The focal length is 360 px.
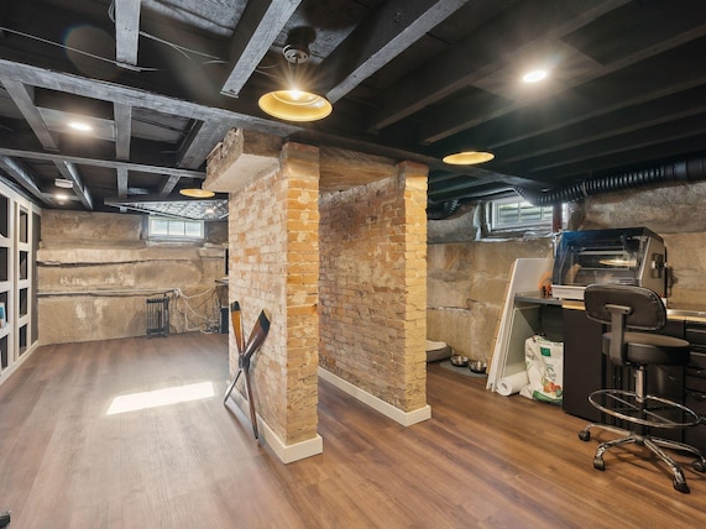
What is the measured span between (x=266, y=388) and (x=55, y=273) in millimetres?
5701

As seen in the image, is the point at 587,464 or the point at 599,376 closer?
the point at 587,464

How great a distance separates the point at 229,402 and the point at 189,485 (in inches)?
52.9

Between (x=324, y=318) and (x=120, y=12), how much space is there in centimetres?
335

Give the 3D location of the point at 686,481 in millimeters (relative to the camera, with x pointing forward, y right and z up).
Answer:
(2313, 2115, -1376)

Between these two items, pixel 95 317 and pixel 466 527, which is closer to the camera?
pixel 466 527

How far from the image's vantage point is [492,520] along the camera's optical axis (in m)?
1.96

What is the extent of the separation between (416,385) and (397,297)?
78cm

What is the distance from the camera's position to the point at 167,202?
519 centimetres

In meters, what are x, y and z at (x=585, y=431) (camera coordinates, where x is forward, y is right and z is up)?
(2.83, 1.81, -1.31)

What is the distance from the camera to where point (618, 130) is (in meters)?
2.67

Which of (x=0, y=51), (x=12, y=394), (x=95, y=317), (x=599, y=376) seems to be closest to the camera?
(x=0, y=51)

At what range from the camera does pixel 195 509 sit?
2042 millimetres

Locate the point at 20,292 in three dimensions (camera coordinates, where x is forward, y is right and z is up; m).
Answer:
(5.38, -5.01, -0.42)

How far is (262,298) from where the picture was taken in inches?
116

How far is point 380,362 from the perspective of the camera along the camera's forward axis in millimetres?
3374

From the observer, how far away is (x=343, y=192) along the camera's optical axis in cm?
384

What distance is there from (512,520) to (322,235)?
309 centimetres

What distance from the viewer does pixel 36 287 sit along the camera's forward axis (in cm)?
609

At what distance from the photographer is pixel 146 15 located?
1644mm

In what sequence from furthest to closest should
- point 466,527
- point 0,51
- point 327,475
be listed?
point 327,475
point 466,527
point 0,51

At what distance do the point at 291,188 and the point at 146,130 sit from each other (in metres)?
1.58

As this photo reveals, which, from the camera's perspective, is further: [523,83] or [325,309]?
[325,309]
